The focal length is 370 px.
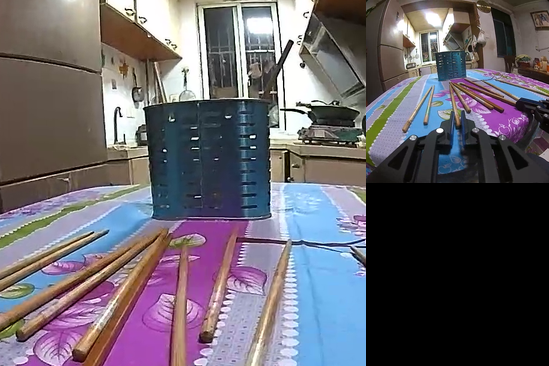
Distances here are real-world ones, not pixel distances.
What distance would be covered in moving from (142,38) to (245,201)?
2.61 metres

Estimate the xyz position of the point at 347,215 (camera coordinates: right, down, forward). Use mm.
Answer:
(198, 31, 417)

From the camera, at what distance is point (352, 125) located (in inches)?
82.61

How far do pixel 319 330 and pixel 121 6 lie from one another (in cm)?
232.2

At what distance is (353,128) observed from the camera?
6.718 ft

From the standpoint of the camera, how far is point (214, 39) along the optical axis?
3.55 m

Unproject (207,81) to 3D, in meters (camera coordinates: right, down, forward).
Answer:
(0.248, -1.023, 3.623)

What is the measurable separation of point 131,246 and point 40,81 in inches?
33.76

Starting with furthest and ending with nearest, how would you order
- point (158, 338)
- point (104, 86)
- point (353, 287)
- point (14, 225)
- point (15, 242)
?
point (104, 86) > point (14, 225) > point (15, 242) > point (353, 287) > point (158, 338)

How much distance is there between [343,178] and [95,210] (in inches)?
52.26

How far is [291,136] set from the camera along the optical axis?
3320 millimetres

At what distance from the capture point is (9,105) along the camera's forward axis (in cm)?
89.7

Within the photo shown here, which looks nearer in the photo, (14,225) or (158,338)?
(158,338)

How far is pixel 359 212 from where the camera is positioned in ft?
1.42

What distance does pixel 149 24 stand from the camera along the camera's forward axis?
2.57 metres

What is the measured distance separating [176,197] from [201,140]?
74 millimetres

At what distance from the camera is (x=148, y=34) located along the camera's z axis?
2609mm

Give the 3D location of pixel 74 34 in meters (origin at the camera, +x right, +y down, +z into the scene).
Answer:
(-0.356, -0.533, 1.173)

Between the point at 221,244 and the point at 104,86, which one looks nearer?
the point at 221,244

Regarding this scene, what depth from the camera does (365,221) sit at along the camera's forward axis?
38.8 centimetres

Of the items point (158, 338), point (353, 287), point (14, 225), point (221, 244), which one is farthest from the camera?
point (14, 225)

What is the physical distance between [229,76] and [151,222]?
3381mm
